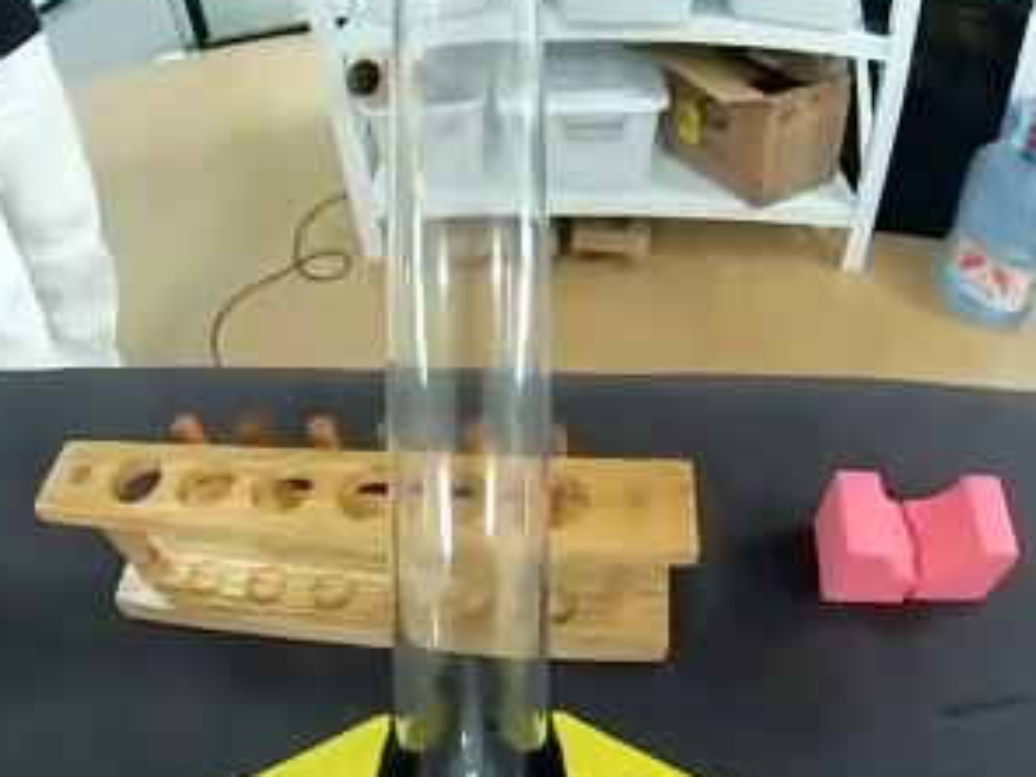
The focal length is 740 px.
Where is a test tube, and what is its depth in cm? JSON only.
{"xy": [474, 512], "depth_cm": 9.3}
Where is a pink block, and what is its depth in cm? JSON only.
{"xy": [862, 530], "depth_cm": 26.6}
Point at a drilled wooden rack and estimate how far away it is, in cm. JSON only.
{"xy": [264, 540], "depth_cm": 23.8}
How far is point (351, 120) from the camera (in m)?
1.409
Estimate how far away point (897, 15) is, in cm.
106.7
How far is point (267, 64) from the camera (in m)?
2.703
